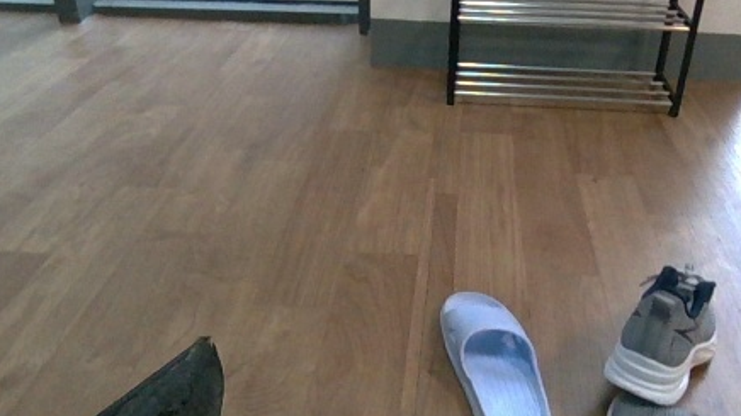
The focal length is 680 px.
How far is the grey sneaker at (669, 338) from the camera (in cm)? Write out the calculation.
Real size ≈ 14.8 cm
Opposite edges: (640, 396), (700, 277)
Size in the image = √((700 − 640)² + (396 − 277)²) = 133 px
Depth = focal length × real size / size in the image = 680 × 14.8 / 133 = 75.7 cm
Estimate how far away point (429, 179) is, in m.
1.194
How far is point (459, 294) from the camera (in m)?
0.838
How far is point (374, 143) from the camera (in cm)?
131.9
